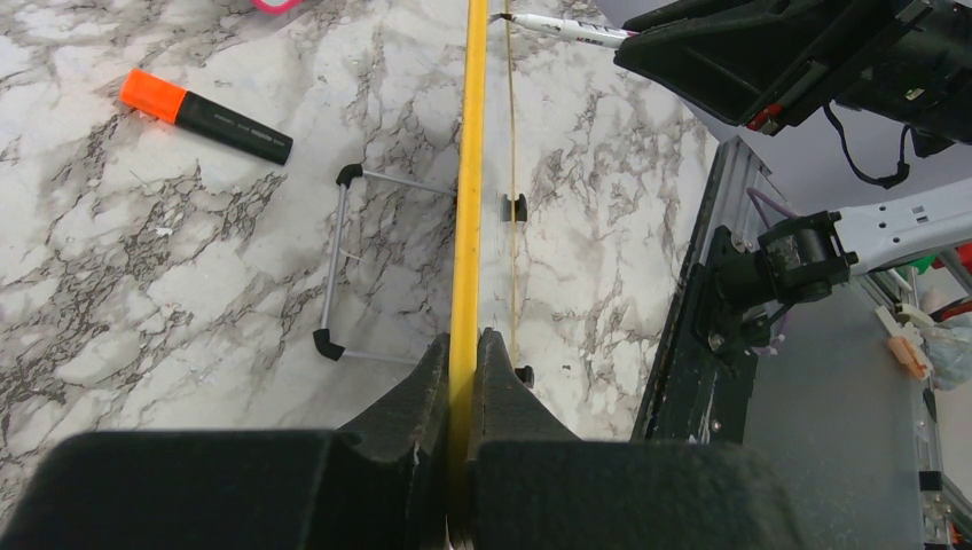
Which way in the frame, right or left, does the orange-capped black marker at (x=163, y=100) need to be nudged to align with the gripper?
right
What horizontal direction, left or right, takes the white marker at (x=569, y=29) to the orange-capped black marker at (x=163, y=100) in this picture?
left
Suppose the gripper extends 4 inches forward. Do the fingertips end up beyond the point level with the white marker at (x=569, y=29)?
no
